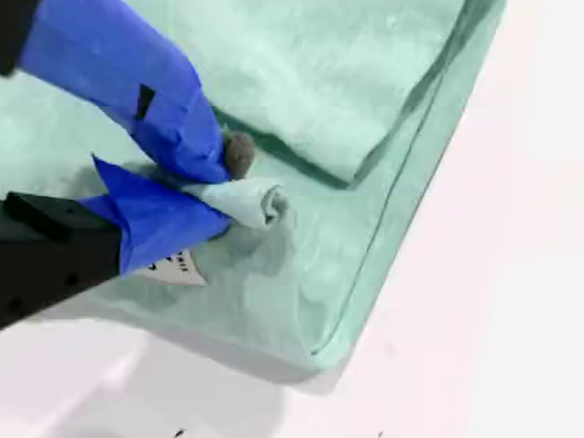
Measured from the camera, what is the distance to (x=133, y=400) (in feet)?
0.47

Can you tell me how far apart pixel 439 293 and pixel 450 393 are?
0.02 metres

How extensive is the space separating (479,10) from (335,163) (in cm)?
5.2

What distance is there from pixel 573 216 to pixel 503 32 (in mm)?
50

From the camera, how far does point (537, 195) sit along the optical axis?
12.9 centimetres

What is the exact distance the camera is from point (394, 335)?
5.11 inches

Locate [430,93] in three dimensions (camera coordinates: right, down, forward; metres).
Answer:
(0.031, -0.031, 0.139)

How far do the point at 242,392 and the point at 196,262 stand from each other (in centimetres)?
3.4

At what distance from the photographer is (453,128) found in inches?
5.47

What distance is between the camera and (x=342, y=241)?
0.13 meters

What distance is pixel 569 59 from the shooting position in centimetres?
13.7

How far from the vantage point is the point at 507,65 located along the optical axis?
0.14m

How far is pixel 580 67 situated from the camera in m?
0.14

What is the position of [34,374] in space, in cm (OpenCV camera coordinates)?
(-6.7, 4.5, 15.6)

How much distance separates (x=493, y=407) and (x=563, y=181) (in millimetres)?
53

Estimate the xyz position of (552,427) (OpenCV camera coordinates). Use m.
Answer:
(0.049, 0.043, 0.116)

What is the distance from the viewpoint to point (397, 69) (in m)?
0.14

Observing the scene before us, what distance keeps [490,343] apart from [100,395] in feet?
0.31
